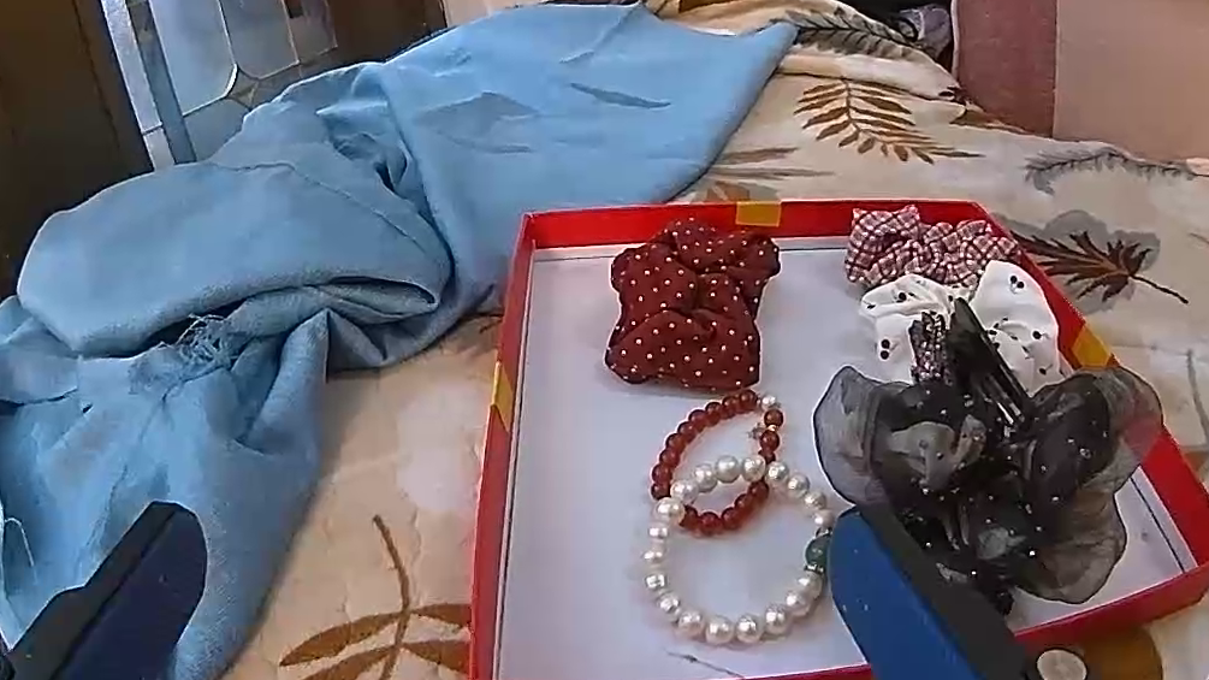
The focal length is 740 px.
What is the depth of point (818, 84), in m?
0.592
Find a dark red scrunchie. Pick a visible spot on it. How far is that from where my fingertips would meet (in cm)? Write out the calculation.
Where the fingertips would meet: pixel (519, 488), depth ≈ 13.1 cm
Dark red scrunchie: pixel (694, 284), depth ≈ 30.8 cm
Forward = object depth − fingertip depth = 30.8 − 13.1 = 17.7 cm
Right of the fingertips ≈ 7.4 cm
Down from the fingertips ≈ -3.9 cm
Straight-line distance = √(forward² + right² + down²) = √(17.7² + 7.4² + (-3.9)²) = 19.6 cm
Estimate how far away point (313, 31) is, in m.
1.066
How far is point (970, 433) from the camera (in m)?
0.170
